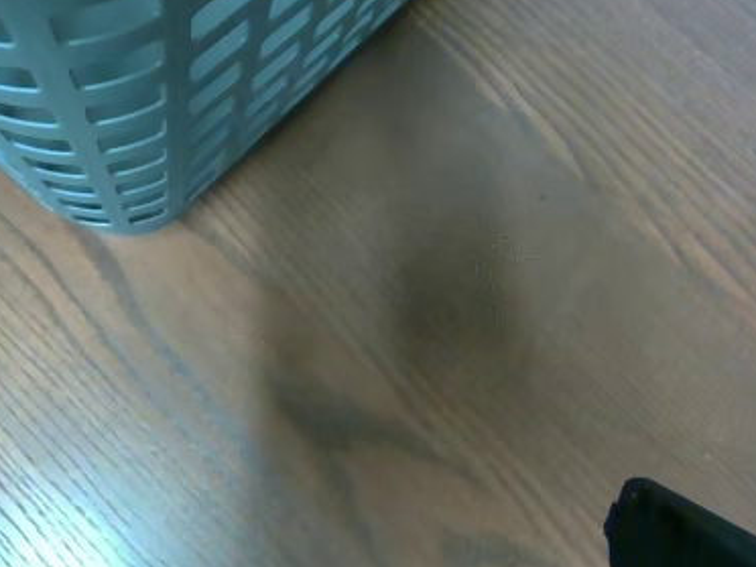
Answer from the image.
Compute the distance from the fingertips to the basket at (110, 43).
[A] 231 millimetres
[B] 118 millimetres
[B] 118 millimetres
